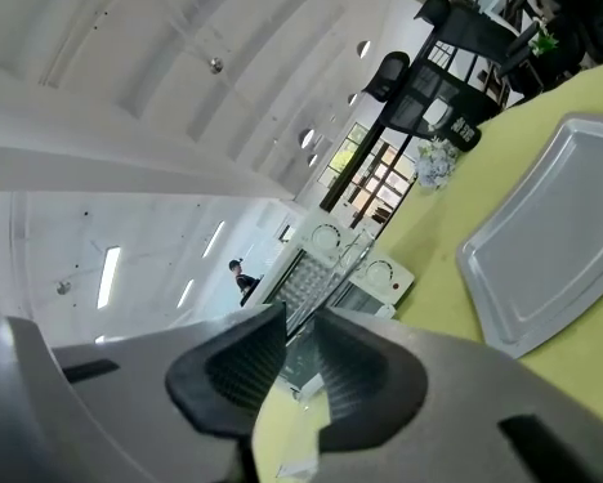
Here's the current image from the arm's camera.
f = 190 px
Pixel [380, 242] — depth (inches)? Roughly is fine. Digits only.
27
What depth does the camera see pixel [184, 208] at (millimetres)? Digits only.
4032
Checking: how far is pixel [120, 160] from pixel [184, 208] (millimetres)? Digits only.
3526
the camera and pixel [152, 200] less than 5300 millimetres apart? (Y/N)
Y
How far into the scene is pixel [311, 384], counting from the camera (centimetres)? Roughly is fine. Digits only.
43
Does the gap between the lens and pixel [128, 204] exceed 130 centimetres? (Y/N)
Y
